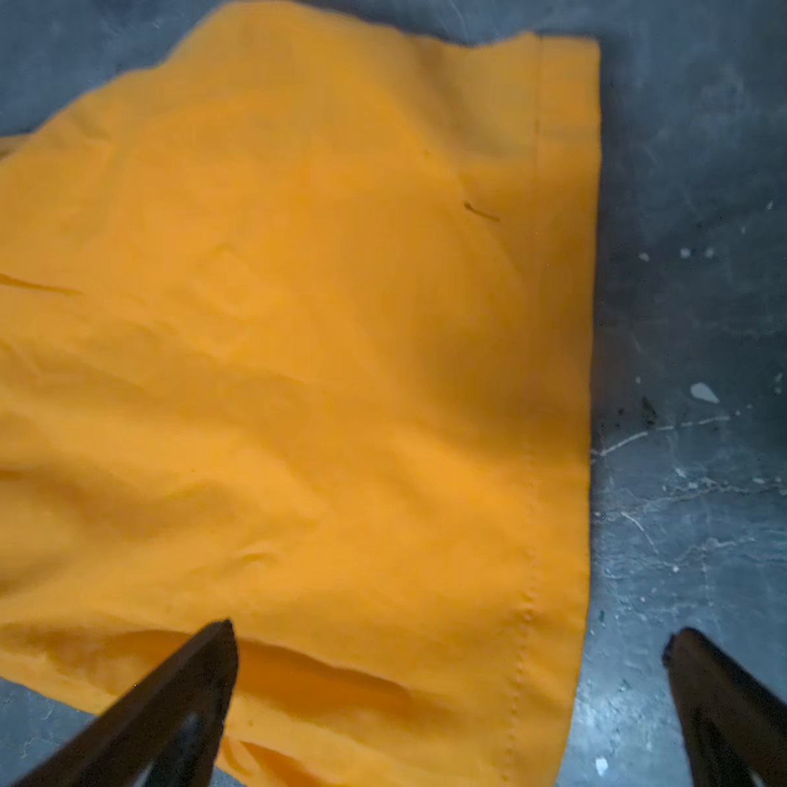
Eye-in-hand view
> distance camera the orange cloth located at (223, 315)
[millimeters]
199 millimetres
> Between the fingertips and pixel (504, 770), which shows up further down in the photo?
pixel (504, 770)
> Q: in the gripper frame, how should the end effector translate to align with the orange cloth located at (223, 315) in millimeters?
100 millimetres to the left and 27 millimetres up
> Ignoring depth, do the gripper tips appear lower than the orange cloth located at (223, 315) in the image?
yes
